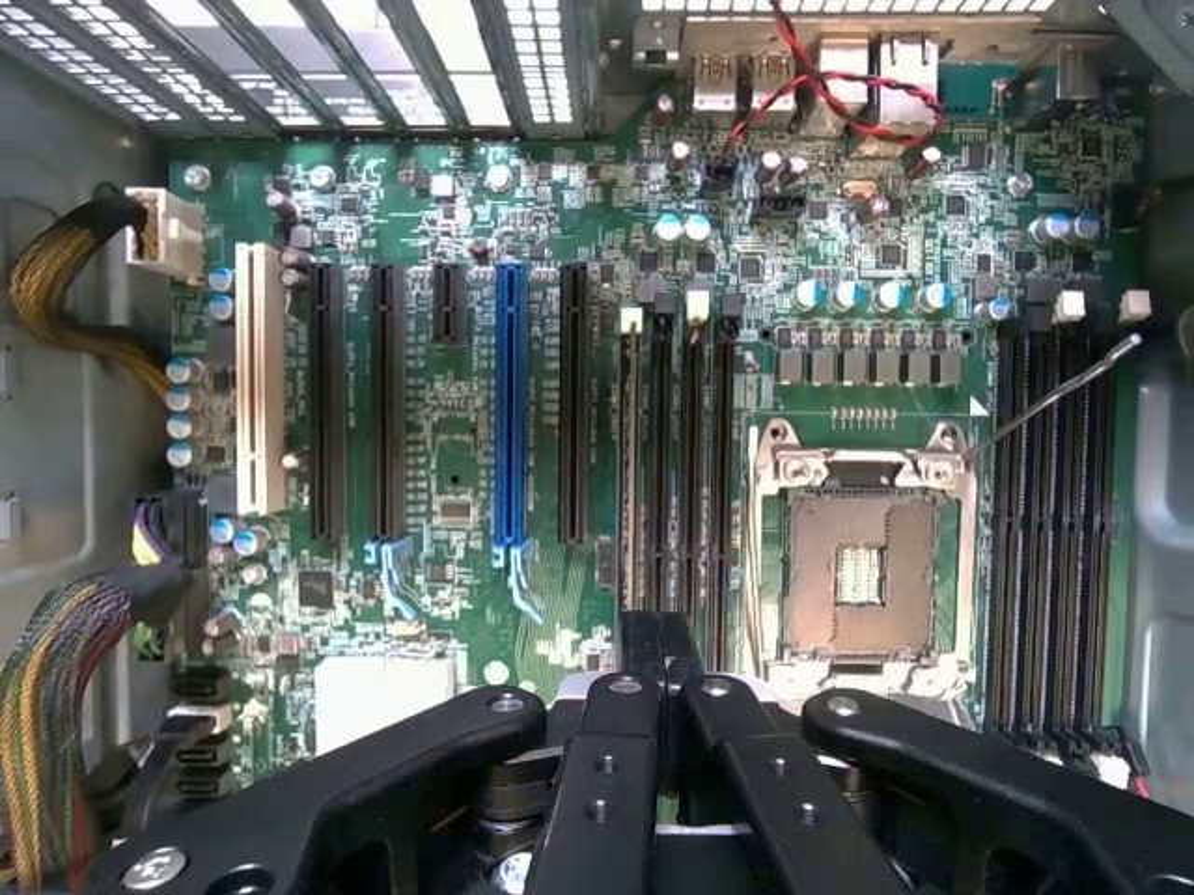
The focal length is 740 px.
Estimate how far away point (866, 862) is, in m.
0.070
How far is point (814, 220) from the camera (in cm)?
24.0
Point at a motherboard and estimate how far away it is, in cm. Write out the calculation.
Location: (508, 392)
Endpoints: (171, 452), (1128, 386)
Size in pixels = √((1128 - 171)² + (452 - 386)²) = 959 px
Actual size ≈ 31.5 cm
Distance = focal length · actual size / size in pixels = 740 · 31.5 / 959 = 24.3 cm
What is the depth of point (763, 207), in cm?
23.1
